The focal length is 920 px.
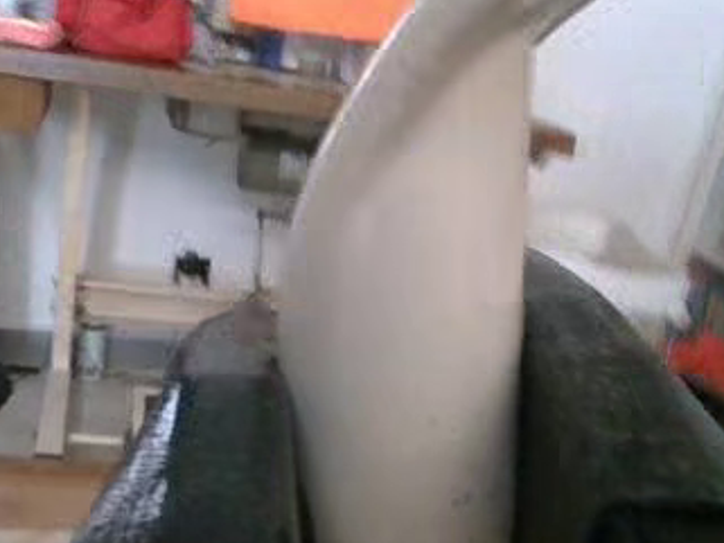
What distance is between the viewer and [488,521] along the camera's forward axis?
0.078 metres

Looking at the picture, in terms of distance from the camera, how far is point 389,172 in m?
0.071

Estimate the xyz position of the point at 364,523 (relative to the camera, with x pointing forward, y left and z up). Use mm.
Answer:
(78, 0, -22)

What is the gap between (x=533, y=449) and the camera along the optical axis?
7.2 cm

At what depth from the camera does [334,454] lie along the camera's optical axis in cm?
7.7

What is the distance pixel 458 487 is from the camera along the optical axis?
76mm

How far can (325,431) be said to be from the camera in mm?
77

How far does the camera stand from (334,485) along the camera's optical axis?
0.257 feet

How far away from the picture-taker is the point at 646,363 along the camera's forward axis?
0.074 m

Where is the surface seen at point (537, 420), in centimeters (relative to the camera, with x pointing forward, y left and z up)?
(7.2, -1.4, -1.2)

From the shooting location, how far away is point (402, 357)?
7.2 centimetres

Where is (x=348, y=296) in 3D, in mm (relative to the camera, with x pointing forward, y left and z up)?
(72, 1, -2)
